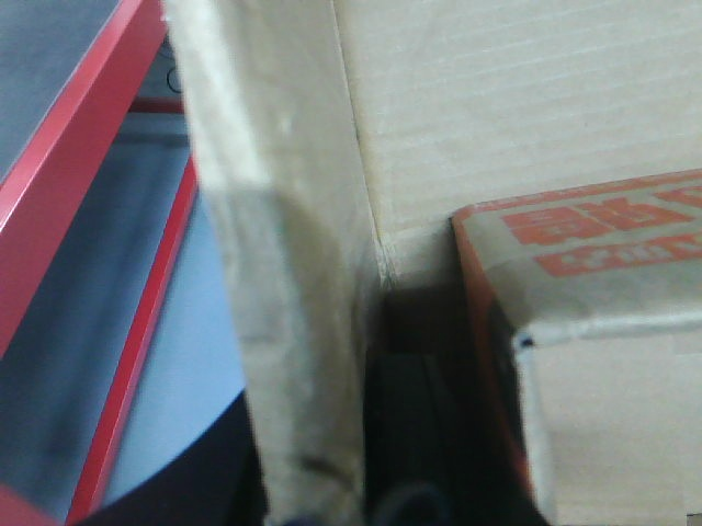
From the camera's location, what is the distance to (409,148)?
214mm

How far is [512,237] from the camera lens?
146 millimetres

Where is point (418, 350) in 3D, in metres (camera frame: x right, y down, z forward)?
(0.033, 0.047, 0.227)

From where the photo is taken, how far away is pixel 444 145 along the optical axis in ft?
0.695

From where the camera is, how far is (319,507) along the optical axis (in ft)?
0.215

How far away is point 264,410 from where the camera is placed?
0.067 m

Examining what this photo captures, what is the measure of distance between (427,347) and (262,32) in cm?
17.5

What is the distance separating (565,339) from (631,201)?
0.291 ft

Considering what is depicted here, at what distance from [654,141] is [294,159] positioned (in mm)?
175

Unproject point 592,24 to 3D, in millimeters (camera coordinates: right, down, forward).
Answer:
(92, -78, 198)

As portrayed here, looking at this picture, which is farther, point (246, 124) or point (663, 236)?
point (663, 236)

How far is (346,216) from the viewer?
0.111m

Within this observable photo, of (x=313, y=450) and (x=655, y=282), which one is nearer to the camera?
(x=313, y=450)

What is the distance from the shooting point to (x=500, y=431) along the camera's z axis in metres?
0.117

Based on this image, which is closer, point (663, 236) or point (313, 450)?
point (313, 450)

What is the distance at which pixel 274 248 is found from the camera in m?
0.063

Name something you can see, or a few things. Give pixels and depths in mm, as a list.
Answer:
- smaller box (592,252): 124 mm

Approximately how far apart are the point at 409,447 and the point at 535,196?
0.507ft
